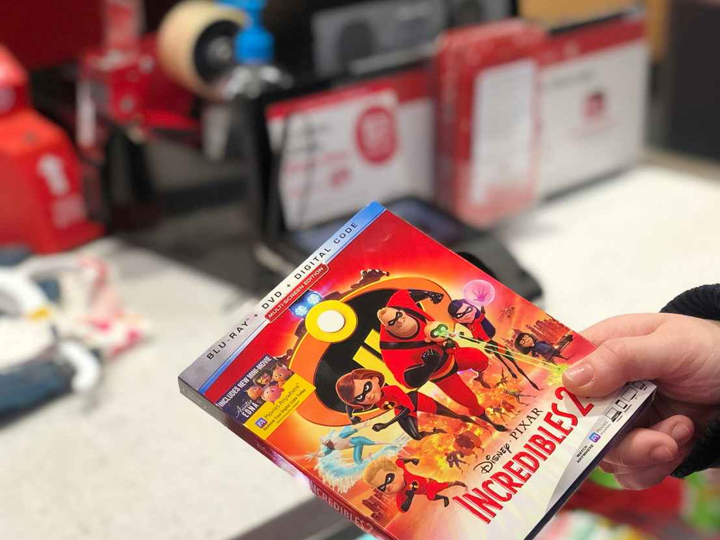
Prompt: Is the blu-ray case located at 414,398 more than 60 mm wide, edge to edge?
a. Yes b. No
Response: a

Prompt: If I'm looking through this camera, how far away is the blu-ray case located at 414,398?
a. 1354 mm b. 792 mm
Response: b

